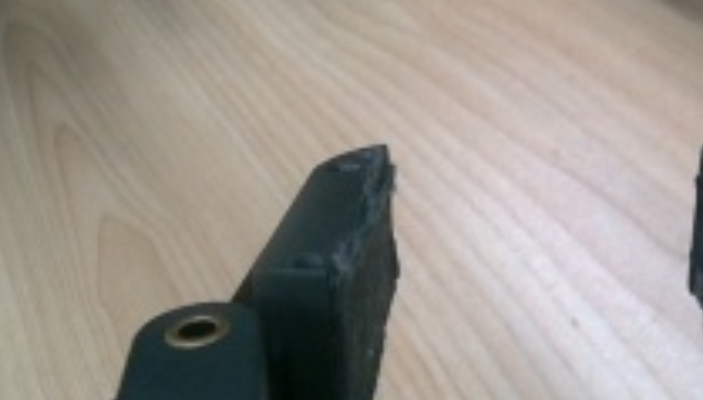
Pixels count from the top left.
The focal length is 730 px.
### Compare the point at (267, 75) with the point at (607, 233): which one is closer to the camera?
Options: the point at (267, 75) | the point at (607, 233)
the point at (607, 233)

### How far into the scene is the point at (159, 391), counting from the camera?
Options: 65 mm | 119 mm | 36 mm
65 mm

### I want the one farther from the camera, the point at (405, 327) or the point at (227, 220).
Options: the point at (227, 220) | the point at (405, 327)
the point at (227, 220)

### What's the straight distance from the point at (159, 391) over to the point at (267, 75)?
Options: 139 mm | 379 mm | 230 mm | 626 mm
230 mm

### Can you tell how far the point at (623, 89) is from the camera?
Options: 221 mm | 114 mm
221 mm

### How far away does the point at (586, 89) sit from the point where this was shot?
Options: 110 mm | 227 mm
227 mm

